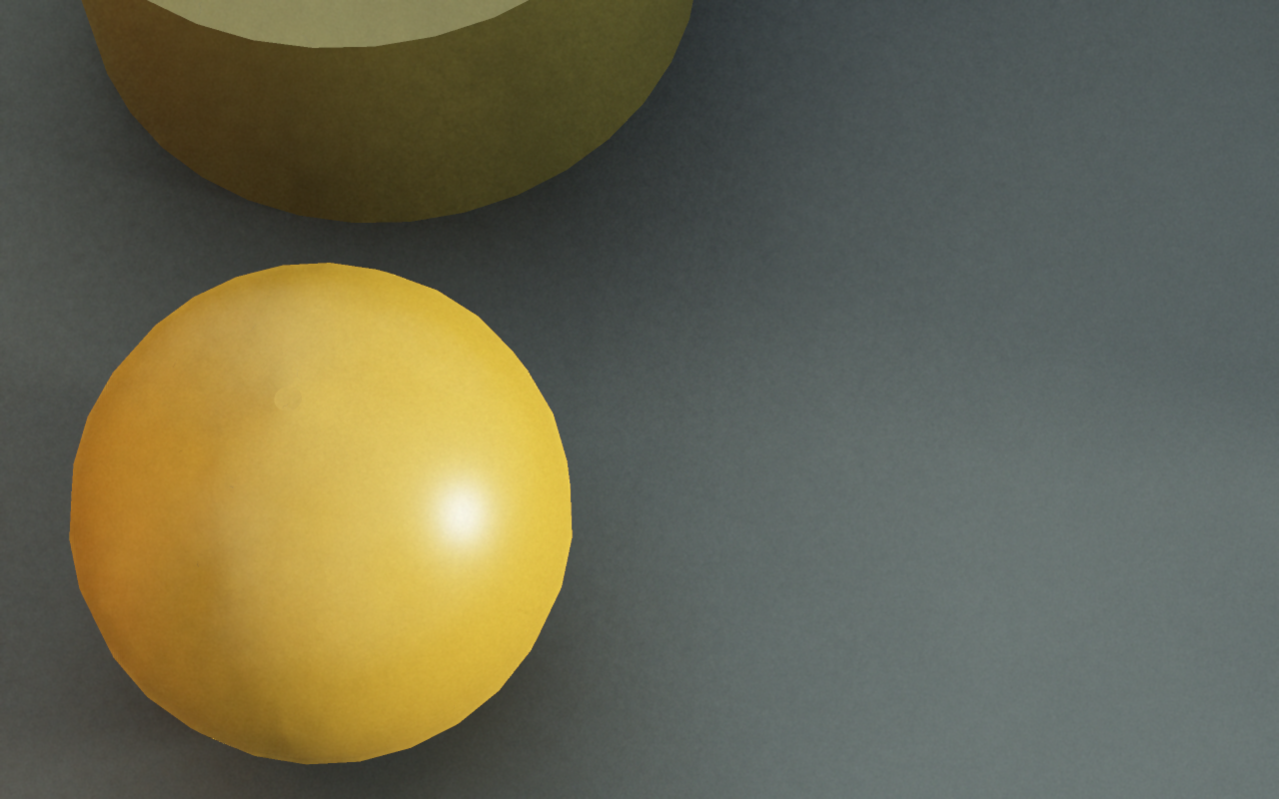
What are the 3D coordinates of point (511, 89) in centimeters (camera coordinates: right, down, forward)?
(-1.9, -4.5, 42.8)

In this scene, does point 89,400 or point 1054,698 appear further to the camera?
point 89,400

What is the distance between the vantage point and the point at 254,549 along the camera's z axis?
359mm

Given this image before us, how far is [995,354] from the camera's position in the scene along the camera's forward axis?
1.436ft

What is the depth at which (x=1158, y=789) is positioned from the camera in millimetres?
406

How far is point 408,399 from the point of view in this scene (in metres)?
0.366

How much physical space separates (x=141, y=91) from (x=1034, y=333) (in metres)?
0.140

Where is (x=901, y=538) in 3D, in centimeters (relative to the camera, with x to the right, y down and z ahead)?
(3.8, 2.0, 42.4)

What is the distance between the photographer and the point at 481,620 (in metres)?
0.371

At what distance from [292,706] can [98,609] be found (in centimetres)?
3.0

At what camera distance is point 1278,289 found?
0.441m

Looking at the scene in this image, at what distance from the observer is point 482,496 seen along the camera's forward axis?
368mm

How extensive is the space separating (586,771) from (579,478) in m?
0.045

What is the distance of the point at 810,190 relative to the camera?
45.2 cm

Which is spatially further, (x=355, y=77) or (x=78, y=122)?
(x=78, y=122)

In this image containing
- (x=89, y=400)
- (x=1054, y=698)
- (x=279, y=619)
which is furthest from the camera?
(x=89, y=400)
